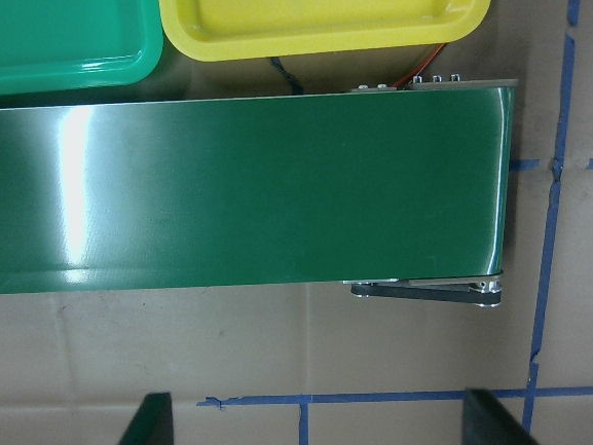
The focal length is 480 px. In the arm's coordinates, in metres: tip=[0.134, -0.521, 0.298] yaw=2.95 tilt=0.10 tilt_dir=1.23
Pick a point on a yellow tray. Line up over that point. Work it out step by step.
Yellow tray: pixel (217, 21)
Spot straight below the gripper: (299, 248)
Error right in the picture ≈ -0.066 m
Error up in the picture ≈ 0.187 m
Picture right, in the arm's axes = (cos(yaw), sin(yaw)) = (cos(2.95), sin(2.95)) = (-0.982, 0.190)
Picture up, in the arm's axes = (-sin(yaw), cos(yaw)) = (-0.190, -0.982)
Move = error right × picture right + error up × picture up = -0.066 × (-0.982, 0.190) + 0.187 × (-0.190, -0.982) = (0.029, -0.196) m
New position = tip + move = (0.134, -0.521) + (0.029, -0.196) = (0.163, -0.717) m
Length of the move = √(0.029² + (-0.196)²) = 0.198 m
Lined up to begin with (within 0.02 m)? 0.198 ≥ 0.02, so no
